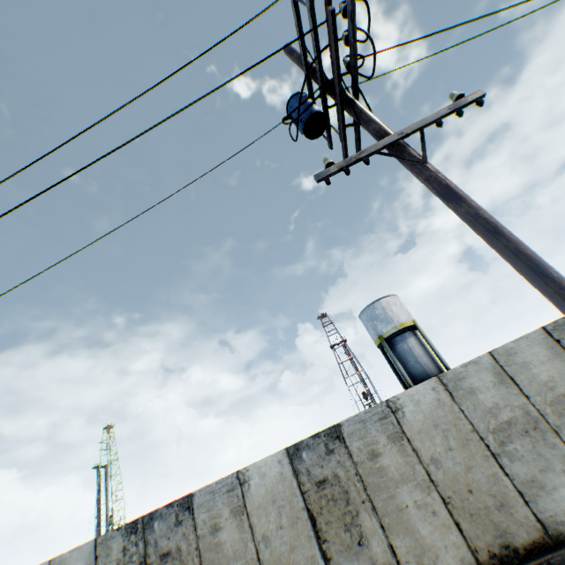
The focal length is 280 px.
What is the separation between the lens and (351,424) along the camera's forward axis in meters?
6.17

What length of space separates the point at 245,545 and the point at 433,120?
26.5 feet

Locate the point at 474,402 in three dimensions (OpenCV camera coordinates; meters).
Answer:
(3.91, 2.43, 5.75)

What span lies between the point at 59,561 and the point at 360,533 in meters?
6.91

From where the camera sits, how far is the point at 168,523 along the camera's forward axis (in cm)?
625

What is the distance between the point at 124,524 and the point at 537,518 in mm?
8242

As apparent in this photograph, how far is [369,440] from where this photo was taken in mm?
5934

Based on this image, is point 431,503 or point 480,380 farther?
point 480,380

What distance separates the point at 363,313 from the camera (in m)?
26.0

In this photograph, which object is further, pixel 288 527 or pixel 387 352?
pixel 387 352

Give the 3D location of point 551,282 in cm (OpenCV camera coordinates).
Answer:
(229, 0, 240)

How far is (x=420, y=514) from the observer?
5.19 meters

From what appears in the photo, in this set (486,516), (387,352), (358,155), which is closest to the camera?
(358,155)

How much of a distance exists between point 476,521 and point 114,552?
747 cm

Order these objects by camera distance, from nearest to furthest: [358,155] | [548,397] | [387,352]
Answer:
[358,155] → [548,397] → [387,352]

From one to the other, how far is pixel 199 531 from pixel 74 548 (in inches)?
126

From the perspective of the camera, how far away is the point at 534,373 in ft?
18.7

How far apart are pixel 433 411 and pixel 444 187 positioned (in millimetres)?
4820

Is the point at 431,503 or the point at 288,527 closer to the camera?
the point at 431,503

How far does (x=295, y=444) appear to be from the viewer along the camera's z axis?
6.29 meters

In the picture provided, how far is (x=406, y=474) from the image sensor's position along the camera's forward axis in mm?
5512

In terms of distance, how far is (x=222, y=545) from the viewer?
19.0 feet

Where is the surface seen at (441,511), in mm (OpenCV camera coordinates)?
(2895, 4162, 5133)
